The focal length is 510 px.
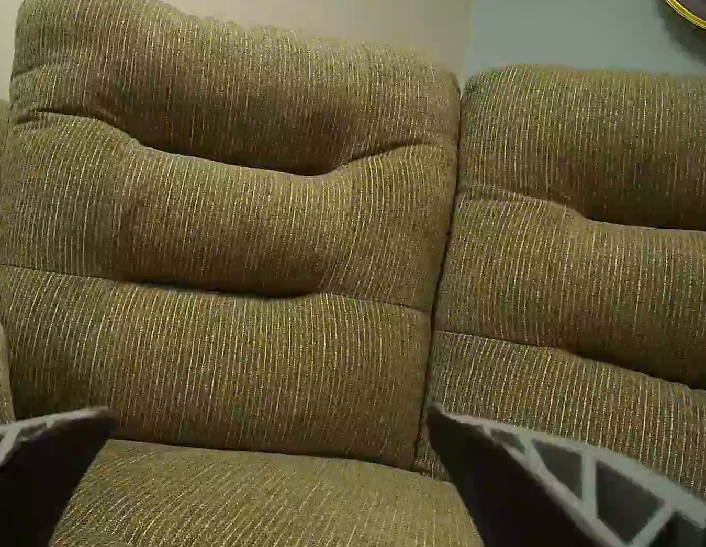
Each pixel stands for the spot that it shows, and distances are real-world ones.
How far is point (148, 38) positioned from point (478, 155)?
525 millimetres

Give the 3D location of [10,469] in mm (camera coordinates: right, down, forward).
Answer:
(-55, 32, 71)

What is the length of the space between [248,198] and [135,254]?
0.569 ft

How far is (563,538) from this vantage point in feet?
0.268

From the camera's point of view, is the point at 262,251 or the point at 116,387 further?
the point at 262,251

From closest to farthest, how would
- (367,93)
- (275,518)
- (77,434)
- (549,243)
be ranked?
(77,434) < (275,518) < (549,243) < (367,93)

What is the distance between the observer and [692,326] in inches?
25.13

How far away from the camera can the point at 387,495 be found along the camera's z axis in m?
0.551

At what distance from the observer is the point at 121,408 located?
0.588 metres

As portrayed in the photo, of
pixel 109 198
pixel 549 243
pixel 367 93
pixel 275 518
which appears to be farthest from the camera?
pixel 367 93

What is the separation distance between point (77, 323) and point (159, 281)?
12.6 cm

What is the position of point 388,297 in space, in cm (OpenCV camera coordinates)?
(5.3, 3.3, 72.7)

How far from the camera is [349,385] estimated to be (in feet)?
2.229

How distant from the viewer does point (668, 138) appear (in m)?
0.716

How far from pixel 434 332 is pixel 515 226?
7.45 inches

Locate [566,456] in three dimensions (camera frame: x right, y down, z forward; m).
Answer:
(0.039, 0.033, 0.093)

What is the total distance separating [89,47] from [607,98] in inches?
29.64

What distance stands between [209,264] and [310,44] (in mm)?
388

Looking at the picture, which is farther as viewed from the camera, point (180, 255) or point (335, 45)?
point (335, 45)

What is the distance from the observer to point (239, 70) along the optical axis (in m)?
0.727

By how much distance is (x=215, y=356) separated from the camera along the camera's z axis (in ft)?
2.069

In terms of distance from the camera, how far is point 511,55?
158.2 cm
